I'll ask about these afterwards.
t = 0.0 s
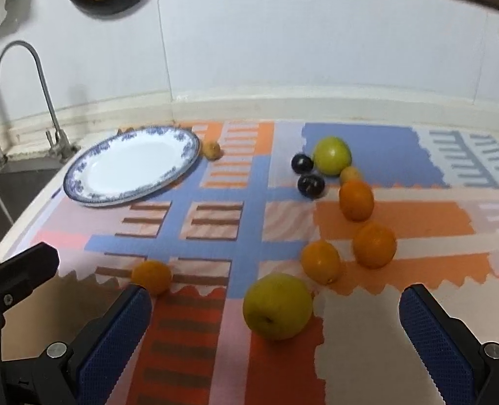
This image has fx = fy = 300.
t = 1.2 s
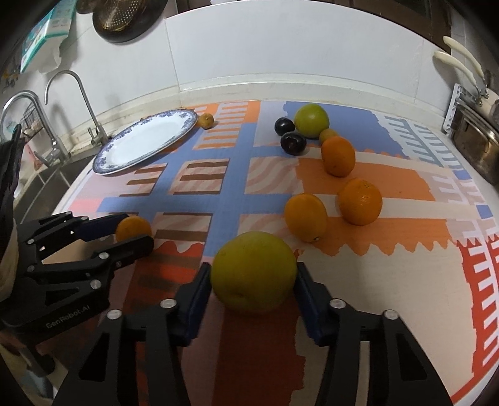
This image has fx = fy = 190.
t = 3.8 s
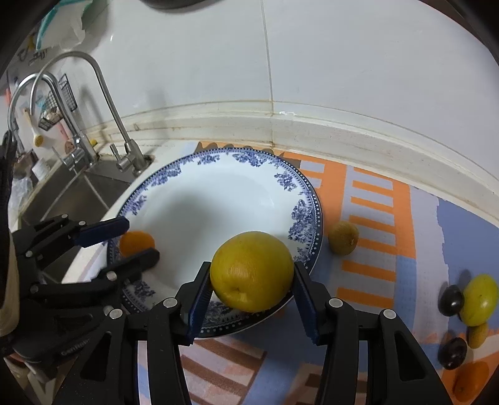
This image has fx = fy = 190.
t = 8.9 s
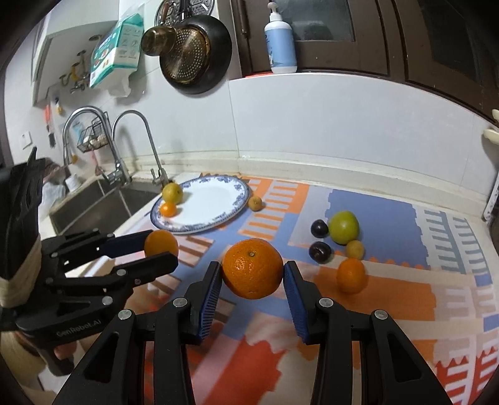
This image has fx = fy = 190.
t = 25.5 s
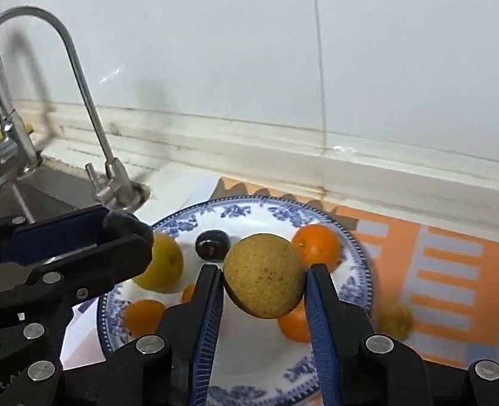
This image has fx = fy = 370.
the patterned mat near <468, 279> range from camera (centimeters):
25.8
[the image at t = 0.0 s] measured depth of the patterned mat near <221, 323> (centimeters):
22.4
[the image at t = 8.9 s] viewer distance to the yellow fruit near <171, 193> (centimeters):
38.7
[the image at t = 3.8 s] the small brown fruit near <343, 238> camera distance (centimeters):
13.5
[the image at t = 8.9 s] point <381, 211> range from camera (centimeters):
30.7
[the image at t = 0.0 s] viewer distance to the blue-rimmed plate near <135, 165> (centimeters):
43.1
